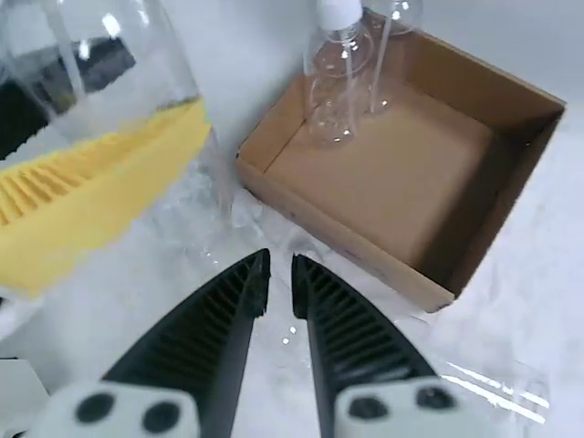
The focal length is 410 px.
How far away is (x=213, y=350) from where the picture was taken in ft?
0.306

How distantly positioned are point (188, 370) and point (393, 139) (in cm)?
27.5

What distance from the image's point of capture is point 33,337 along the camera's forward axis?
278 mm

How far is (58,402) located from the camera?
0.073 meters

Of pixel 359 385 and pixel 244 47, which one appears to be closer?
pixel 359 385

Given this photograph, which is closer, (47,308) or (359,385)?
(359,385)

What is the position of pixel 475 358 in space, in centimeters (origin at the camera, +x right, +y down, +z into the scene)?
(11.4, 9.0, 26.9)

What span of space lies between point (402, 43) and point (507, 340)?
21.8cm

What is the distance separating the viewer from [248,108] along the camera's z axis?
34.3 cm

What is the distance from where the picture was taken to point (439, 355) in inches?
10.61

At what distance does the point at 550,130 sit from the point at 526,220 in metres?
0.066

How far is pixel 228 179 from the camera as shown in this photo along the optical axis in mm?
320

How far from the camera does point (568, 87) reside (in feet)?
1.121

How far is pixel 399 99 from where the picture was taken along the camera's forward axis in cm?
33.7

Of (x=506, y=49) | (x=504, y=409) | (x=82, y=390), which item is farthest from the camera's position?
(x=506, y=49)

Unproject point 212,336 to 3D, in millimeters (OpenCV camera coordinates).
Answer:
(-21, 28, 98)

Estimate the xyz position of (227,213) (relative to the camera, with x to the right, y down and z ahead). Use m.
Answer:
(-0.054, -0.005, 0.309)

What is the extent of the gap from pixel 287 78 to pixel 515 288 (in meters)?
0.242

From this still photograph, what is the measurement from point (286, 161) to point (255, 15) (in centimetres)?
15.6

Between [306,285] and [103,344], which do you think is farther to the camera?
[103,344]

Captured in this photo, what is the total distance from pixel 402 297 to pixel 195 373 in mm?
218

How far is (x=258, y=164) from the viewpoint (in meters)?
0.304

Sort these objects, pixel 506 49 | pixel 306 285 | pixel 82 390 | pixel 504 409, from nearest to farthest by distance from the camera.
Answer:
pixel 82 390, pixel 306 285, pixel 504 409, pixel 506 49
